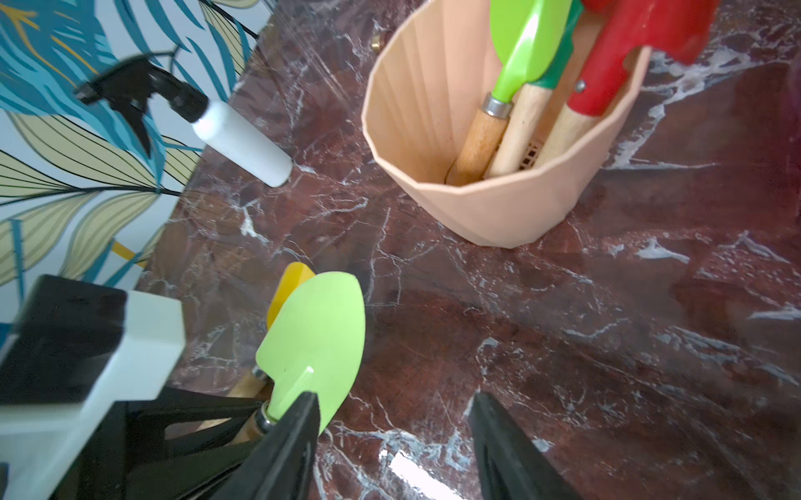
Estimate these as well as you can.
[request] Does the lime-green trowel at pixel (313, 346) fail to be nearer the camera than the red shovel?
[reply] yes
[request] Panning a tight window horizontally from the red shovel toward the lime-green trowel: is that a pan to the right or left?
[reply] left
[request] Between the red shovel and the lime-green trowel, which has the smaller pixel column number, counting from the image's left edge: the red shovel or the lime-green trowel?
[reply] the lime-green trowel
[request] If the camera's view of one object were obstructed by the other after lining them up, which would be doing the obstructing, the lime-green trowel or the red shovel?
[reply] the red shovel
